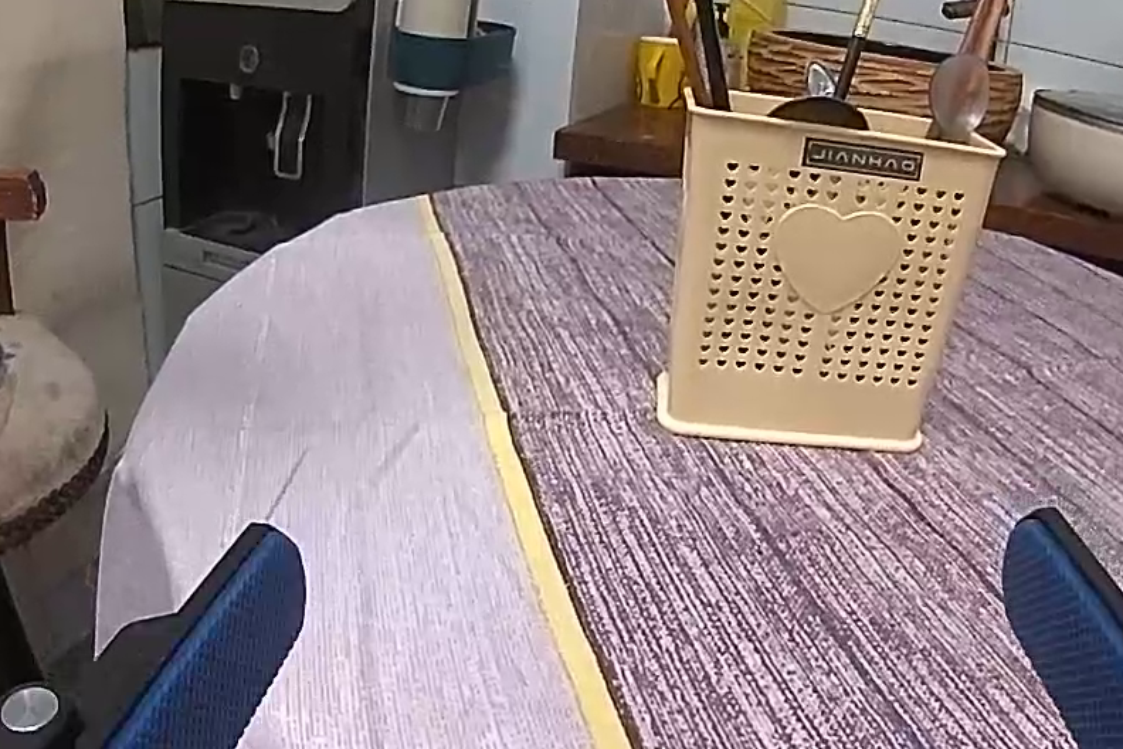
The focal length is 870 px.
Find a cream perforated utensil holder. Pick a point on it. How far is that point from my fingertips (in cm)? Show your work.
Where the fingertips would meet: at (649, 501), depth ≈ 13.1 cm
Cream perforated utensil holder: at (825, 247), depth ≈ 36.9 cm
Ahead = object depth - fingertip depth = 36.9 - 13.1 = 23.8 cm
Right of the fingertips ≈ 7.5 cm
Down from the fingertips ≈ -4.7 cm
Distance = √(ahead² + right² + down²) = √(23.8² + 7.5² + (-4.7)²) = 25.4 cm
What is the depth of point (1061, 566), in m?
0.09
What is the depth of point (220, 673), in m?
0.08
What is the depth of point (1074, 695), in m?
0.08
